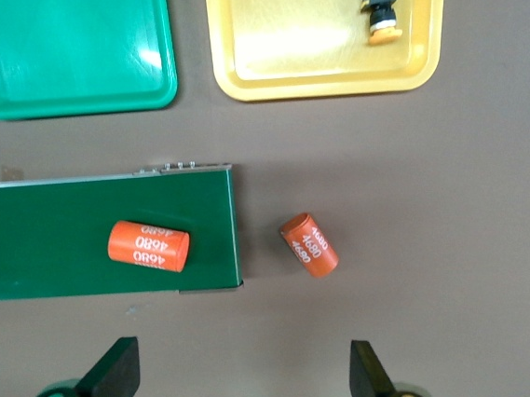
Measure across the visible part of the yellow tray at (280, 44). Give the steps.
Actual size: about 26.5 cm
Edges: (211, 46), (439, 46)
Size in the image = 439 - 211 = 228 px
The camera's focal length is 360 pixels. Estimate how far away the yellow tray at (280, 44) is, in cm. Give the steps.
Depth = focal length * actual size / size in the image = 360 * 26.5 / 228 = 41.8 cm
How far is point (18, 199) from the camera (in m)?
0.424
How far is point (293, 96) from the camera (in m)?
0.435
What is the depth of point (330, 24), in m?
0.431
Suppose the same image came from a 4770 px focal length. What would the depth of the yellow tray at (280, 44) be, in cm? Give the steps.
Depth = focal length * actual size / size in the image = 4770 * 26.5 / 228 = 554.4 cm
